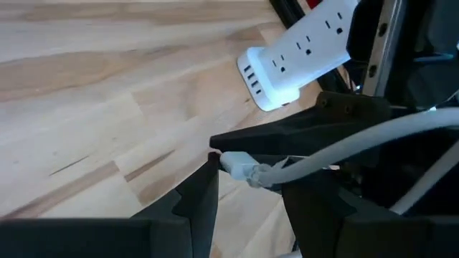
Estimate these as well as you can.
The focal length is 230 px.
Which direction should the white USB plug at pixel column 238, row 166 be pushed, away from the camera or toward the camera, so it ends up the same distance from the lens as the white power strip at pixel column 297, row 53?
away from the camera
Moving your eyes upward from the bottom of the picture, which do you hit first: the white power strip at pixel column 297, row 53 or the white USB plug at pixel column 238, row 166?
the white USB plug
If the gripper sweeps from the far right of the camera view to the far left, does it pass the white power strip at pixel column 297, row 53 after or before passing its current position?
before
